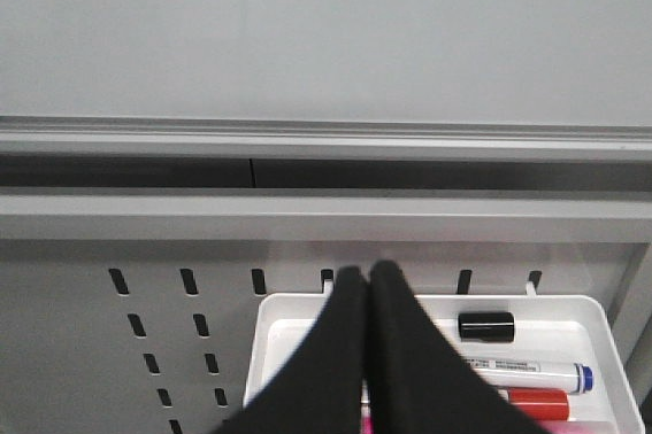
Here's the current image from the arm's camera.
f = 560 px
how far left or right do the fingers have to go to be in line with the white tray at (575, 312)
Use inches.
right: 4.9
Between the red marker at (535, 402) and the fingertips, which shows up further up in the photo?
the fingertips
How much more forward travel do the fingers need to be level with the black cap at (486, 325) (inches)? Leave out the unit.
7.1
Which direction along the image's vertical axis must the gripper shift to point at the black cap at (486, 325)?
down
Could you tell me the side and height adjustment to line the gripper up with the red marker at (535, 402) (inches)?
right: 3.5, then down: 6.5
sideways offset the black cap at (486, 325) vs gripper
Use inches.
right: 2.8
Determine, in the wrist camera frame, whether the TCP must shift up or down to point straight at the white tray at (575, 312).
down
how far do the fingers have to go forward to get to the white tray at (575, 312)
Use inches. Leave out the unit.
7.4
